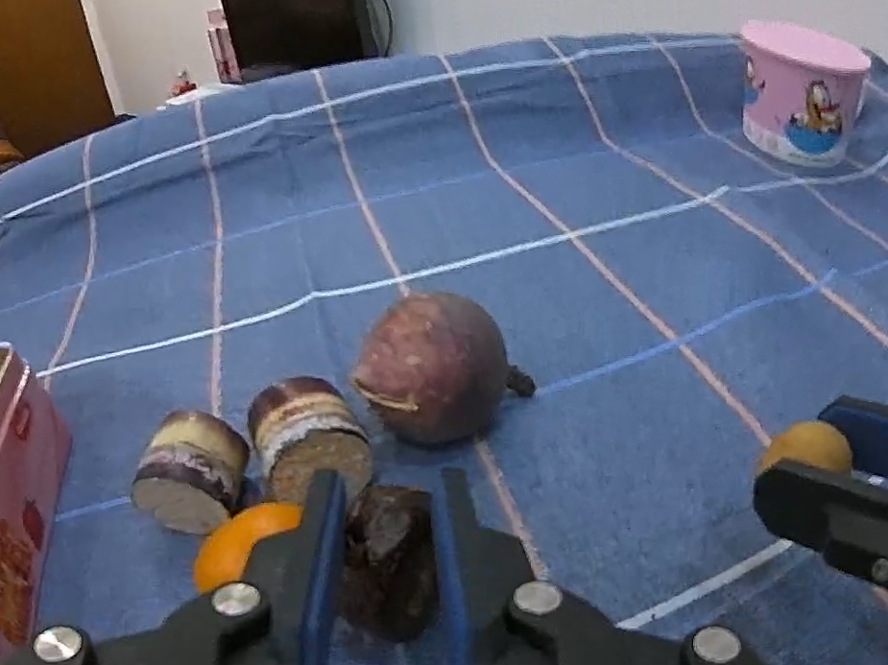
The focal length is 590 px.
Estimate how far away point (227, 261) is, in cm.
31.5
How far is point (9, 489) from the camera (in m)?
0.17
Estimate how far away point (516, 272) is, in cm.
26.5
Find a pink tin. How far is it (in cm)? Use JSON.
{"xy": [806, 79], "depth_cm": 28.2}
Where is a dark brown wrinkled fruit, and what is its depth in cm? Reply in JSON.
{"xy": [433, 372], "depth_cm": 16.7}
